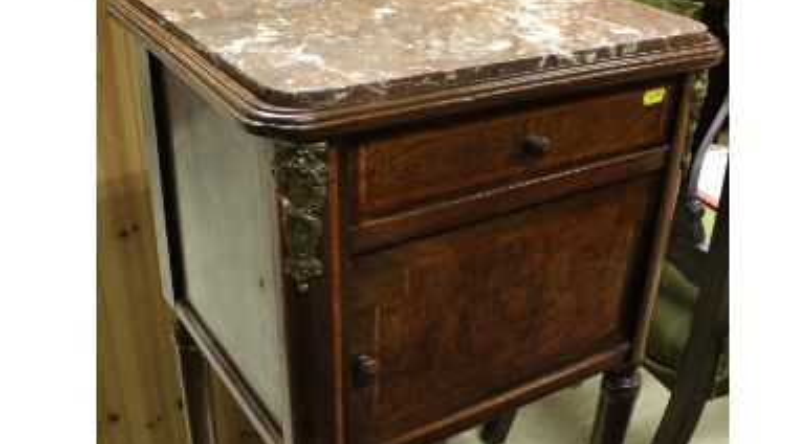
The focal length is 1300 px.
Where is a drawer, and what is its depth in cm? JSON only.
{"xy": [508, 145], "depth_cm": 120.0}
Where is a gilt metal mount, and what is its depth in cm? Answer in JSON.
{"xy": [302, 206], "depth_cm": 111.2}
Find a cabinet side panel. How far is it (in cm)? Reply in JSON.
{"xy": [229, 241], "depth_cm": 126.5}
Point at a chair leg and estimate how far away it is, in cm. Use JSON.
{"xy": [677, 403], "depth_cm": 167.0}
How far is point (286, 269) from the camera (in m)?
1.147
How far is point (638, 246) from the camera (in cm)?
138.6
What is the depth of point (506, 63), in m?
1.155
